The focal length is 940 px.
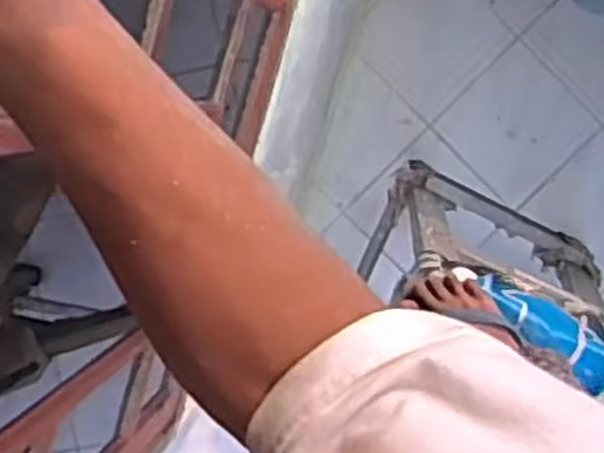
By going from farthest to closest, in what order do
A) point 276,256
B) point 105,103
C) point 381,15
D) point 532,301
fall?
point 381,15, point 532,301, point 276,256, point 105,103

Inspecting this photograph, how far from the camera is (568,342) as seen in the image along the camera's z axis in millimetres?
1239

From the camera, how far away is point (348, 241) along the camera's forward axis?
90.39 inches

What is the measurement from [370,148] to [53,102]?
76.67 inches

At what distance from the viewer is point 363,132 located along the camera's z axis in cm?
221.2

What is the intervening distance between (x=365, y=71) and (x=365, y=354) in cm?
184.4

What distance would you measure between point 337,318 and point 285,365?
0.03 metres

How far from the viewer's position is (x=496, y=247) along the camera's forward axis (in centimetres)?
195.8

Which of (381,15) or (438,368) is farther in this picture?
(381,15)

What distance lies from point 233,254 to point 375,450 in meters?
0.09

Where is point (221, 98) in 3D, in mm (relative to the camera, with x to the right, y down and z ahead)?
(-95, -154, 1154)

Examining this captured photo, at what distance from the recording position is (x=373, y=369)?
34.5cm

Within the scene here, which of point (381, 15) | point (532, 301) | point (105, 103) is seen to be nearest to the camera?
point (105, 103)

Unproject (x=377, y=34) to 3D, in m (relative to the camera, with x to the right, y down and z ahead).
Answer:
(0.171, -0.432, 2.106)

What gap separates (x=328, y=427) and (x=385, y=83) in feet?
6.19

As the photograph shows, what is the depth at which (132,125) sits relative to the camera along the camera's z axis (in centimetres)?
31.9

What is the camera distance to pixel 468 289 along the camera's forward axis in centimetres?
125.2

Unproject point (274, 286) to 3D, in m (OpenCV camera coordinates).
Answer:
(-0.010, 0.022, 0.343)

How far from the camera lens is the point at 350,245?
2321 millimetres

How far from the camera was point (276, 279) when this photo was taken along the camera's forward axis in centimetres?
34.4

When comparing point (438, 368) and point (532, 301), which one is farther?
point (532, 301)

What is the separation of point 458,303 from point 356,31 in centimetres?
96.0
